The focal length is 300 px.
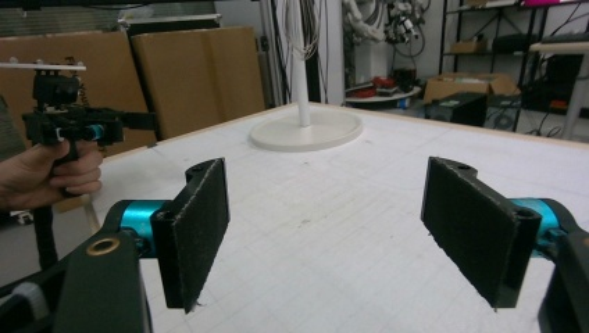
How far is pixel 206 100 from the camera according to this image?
201.1 cm

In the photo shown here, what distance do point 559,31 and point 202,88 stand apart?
2692 millimetres

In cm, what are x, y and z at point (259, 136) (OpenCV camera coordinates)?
(-6.3, -5.2, 54.2)

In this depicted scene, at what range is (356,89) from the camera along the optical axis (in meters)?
3.01

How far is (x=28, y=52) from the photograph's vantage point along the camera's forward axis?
57.93 inches

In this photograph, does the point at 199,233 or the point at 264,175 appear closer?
the point at 199,233

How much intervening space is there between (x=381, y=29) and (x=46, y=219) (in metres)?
2.91

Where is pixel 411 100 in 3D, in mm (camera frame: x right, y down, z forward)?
(1193, -664, 3060)

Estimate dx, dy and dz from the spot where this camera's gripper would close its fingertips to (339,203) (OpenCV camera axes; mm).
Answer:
(40, 34, 215)

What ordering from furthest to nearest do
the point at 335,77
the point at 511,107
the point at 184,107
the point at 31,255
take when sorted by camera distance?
the point at 335,77
the point at 184,107
the point at 511,107
the point at 31,255

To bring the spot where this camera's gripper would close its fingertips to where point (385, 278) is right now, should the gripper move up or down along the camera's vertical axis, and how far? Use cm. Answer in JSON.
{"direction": "down", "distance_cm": 7.8}

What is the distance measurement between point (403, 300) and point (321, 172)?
217mm

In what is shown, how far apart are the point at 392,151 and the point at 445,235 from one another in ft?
1.19

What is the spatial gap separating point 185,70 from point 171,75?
9.3 cm

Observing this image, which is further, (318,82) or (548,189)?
(318,82)

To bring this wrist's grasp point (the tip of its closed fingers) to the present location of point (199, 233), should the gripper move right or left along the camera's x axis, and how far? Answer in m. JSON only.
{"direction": "left", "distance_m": 0.033}

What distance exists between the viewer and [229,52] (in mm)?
2023

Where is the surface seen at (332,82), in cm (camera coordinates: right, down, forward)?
(35.2, -76.7, 277.5)

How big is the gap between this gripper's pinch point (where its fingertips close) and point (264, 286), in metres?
0.15

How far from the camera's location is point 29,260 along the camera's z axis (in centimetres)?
137.8

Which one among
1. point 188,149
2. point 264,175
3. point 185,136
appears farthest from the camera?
point 185,136

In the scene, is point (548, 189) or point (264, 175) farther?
point (264, 175)

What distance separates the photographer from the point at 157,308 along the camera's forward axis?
8.81 inches

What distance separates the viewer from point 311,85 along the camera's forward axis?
160.1cm

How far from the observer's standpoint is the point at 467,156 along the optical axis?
1.296 ft

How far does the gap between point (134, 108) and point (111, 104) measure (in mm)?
117

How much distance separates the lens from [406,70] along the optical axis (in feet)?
10.37
